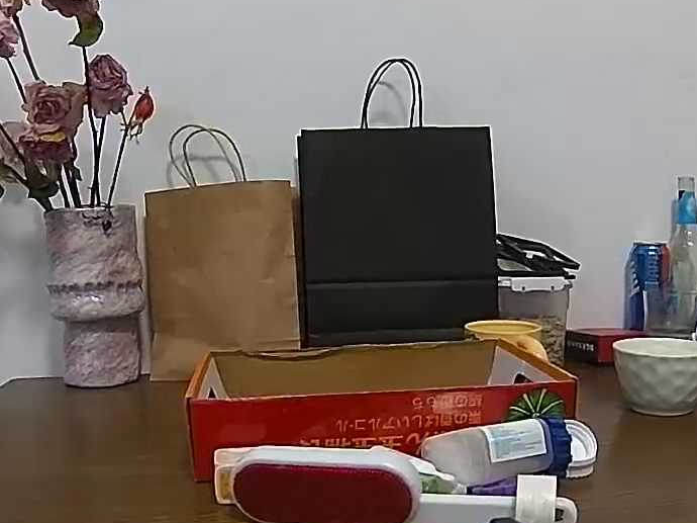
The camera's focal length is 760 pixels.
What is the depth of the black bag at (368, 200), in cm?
100.4
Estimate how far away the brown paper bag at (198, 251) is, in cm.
107.0
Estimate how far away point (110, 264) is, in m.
0.977
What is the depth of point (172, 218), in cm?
103.6
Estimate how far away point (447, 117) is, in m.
1.032
